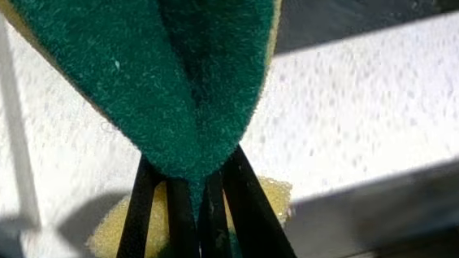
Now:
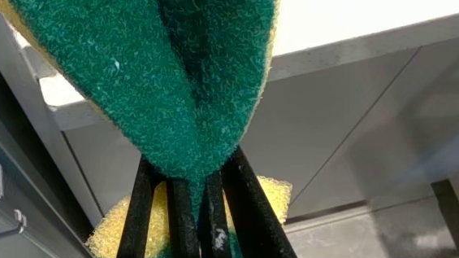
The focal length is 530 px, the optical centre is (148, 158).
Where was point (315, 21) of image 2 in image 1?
[327, 163]
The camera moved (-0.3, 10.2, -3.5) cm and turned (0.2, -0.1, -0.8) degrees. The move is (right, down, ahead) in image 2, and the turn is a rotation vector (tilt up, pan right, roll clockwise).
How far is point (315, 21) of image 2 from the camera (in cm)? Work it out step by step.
In image 1: (327, 163)
Lens distortion: small
Without the rotation = (327, 163) rotated by (-0.2, 0.1, 0.8) degrees = (328, 167)
Shift in y = 167 - 21 = 146 px
Pixels from centre = 167 - 158 = 9 px
Depth = (focal length · move down - pixels from centre · move ahead) / shift = (530 · 10.2 - 9 · (-3.5)) / 146 = (5406 - (-31.5)) / 146 = 5437.5 / 146 = 37.2 cm
